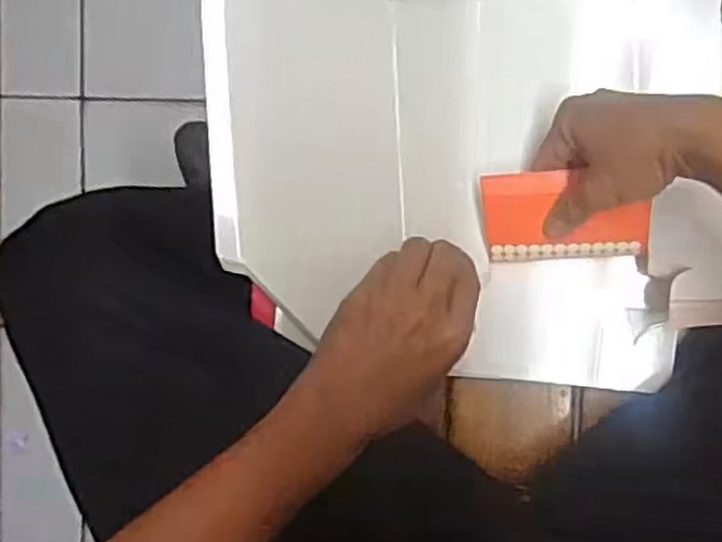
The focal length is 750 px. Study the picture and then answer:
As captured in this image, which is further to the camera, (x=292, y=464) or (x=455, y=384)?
(x=455, y=384)

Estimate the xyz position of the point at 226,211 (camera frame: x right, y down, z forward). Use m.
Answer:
(-0.081, -0.037, 0.513)

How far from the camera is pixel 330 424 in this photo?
1.394 feet

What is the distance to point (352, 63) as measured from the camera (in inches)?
20.53

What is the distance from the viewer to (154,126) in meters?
0.960

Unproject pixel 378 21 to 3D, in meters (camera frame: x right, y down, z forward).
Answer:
(0.017, -0.166, 0.519)

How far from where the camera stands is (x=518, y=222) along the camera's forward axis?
497 millimetres

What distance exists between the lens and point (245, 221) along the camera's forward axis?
20.30 inches

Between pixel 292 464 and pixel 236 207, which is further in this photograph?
pixel 236 207

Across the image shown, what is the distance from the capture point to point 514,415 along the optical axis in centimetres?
55.1

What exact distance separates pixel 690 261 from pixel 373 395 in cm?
22.7

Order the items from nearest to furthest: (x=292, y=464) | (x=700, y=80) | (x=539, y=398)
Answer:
(x=292, y=464) < (x=700, y=80) < (x=539, y=398)

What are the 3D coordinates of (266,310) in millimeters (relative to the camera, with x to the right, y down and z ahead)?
(-62, 30, 564)

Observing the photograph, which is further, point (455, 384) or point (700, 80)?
point (455, 384)

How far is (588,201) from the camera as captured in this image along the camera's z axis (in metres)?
0.447

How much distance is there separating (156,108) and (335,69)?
494mm

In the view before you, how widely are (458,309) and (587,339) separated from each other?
0.126 meters

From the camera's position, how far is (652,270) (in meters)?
0.486

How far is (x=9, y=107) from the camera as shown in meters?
1.093

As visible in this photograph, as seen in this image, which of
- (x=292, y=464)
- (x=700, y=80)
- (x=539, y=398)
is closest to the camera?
(x=292, y=464)

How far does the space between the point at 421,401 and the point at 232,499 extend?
11.5cm

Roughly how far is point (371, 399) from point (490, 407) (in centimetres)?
15.7

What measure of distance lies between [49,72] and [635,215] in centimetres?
85.4
